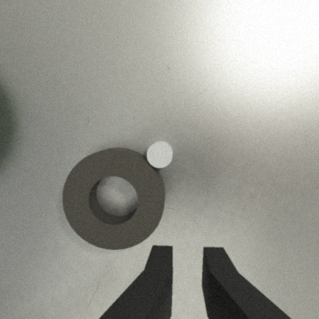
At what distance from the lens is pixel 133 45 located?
0.19m

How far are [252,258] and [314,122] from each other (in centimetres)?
10.5

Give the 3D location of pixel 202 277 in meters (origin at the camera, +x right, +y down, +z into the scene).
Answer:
(0.020, 0.053, 0.130)

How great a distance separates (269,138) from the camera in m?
0.20

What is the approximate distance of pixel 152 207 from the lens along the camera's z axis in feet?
0.61

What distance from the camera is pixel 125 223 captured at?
187 millimetres

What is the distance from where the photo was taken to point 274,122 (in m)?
0.19

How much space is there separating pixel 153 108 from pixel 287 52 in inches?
3.80

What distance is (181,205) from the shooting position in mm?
203

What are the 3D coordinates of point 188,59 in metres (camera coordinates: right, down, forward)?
(0.020, -0.067, 0.192)

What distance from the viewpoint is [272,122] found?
193 millimetres

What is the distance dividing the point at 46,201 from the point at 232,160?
135mm

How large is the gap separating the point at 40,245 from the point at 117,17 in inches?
6.64

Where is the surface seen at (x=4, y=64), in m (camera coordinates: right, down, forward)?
(-0.105, -0.064, 0.198)

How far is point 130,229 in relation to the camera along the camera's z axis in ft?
0.61

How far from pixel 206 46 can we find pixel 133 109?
0.06 meters

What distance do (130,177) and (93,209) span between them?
34mm

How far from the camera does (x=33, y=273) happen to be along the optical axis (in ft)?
0.70
